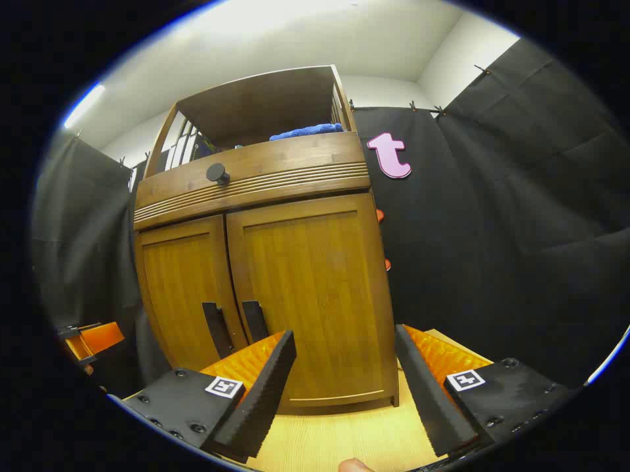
1. Which lies at a shorter distance from the camera: the surface at x=315, y=336 or the surface at x=184, y=147?
The surface at x=315, y=336.
2. How far into the scene is the surface at x=471, y=159, counting from the camera, in centimeters?
Approx. 80.4 cm.
3. For this image, is the surface at x=338, y=381 less than 70 cm away from the camera? Return a boolean.
True
4. what is distance of the surface at x=241, y=101 to the camera
I need it in centimeters.
Approx. 63.1 cm.
5. What distance separates the surface at x=471, y=159 from the surface at x=184, y=147, in centimeters?
Approx. 126.3 cm.
6. Say the depth of the surface at x=291, y=120. I need it in centimeters.
Approx. 79.4 cm.
